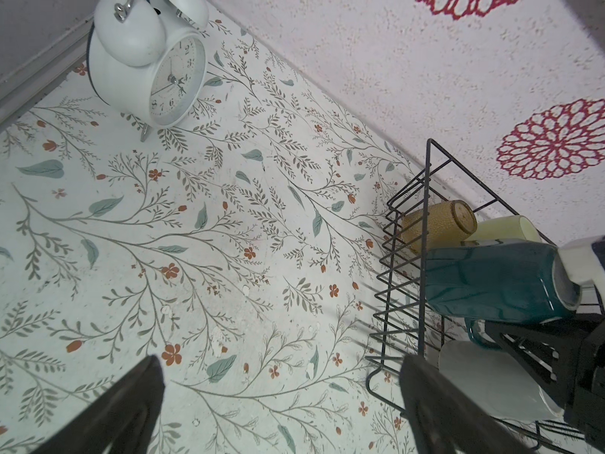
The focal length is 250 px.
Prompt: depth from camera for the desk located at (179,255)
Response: 26.4cm

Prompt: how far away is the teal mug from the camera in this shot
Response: 26.1cm

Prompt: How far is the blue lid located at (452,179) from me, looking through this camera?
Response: no blue lid in this image

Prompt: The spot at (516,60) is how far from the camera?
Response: 39.3cm

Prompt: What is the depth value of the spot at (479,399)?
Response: 33.2cm

